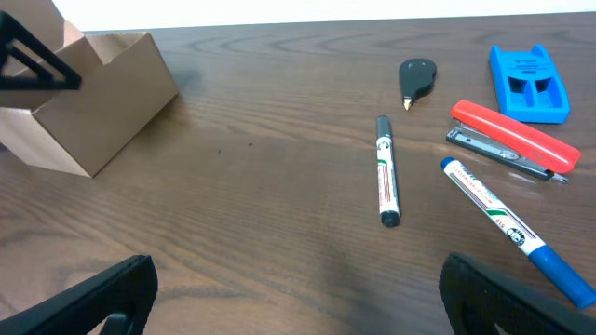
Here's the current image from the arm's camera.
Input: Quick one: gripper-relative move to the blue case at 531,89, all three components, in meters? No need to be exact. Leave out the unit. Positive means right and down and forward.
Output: [0.24, -0.02, 0.24]
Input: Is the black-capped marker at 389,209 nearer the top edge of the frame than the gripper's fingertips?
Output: yes
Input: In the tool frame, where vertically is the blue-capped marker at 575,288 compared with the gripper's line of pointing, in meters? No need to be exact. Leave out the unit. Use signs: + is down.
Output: 0.07
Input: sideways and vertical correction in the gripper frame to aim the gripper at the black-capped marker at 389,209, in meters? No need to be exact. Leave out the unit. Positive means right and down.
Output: [0.08, 0.06]
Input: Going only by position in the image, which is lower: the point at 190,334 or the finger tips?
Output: the point at 190,334
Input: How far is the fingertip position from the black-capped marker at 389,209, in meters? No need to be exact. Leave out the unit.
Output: 0.17
